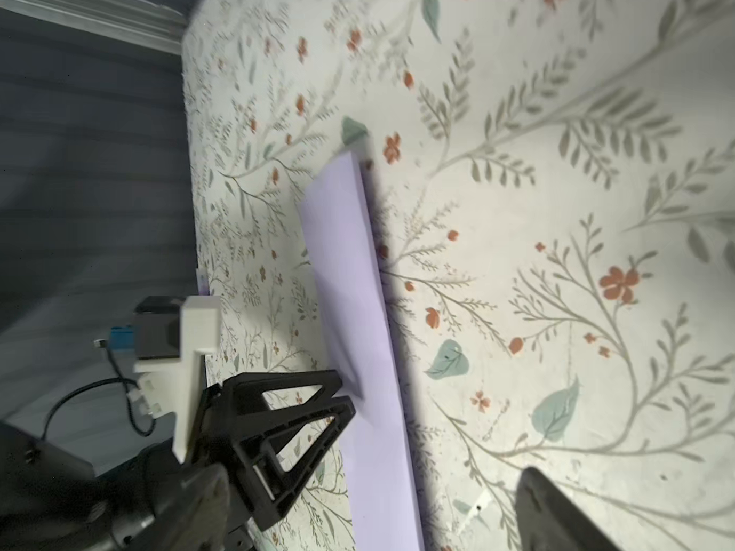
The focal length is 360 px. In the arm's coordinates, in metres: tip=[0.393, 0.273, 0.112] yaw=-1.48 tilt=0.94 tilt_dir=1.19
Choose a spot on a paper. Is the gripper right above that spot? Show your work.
Paper: at (335, 215)
Spot straight below the gripper: (554, 392)
Offset right in the picture ~ -0.167 m
Offset up in the picture ~ 0.082 m
Picture right, in the arm's axes = (cos(yaw), sin(yaw)) = (cos(-1.48), sin(-1.48)) = (0.091, -0.996)
Picture up, in the arm's axes = (-sin(yaw), cos(yaw)) = (0.996, 0.091)
Move = offset right * picture right + offset up * picture up = -0.167 * (0.091, -0.996) + 0.082 * (0.996, 0.091) = (0.066, 0.174) m
Target = tip + move = (0.393, 0.273) + (0.066, 0.174) = (0.459, 0.447) m
Distance to move = sqrt(0.066**2 + 0.174**2) = 0.186 m
Lined up (within 0.02 m)? 0.186 >= 0.02, so no
